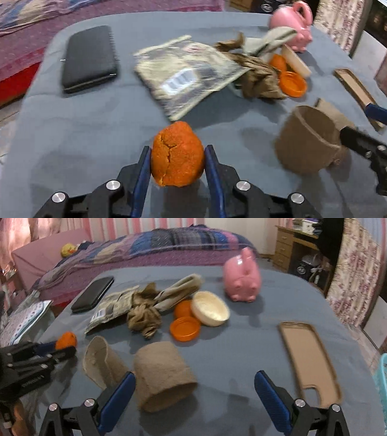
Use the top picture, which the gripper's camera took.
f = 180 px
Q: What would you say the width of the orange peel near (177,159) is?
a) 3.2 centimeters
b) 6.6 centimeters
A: a
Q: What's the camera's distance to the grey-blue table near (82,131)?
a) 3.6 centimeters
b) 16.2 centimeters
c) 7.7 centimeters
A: b
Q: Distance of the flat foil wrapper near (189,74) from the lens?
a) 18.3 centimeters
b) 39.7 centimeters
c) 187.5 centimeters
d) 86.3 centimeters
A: a
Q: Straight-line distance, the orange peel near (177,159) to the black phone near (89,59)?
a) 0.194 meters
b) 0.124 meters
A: a
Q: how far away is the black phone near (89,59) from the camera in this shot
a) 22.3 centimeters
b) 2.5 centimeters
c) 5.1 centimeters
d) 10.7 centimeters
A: a
